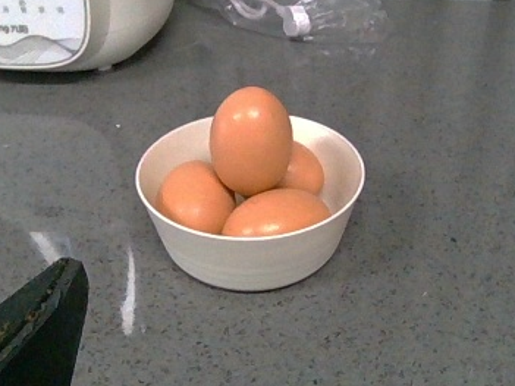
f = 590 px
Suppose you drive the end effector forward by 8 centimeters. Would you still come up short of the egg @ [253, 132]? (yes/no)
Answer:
Yes.
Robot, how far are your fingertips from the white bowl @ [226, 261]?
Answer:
17.2 centimeters.
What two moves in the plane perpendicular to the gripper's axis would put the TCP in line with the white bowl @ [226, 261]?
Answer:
Left by 2.6 centimeters, down by 11.1 centimeters.
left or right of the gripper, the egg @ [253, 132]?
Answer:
Left.
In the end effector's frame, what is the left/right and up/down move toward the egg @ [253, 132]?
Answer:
Left by 1.4 centimeters, down by 6.7 centimeters.
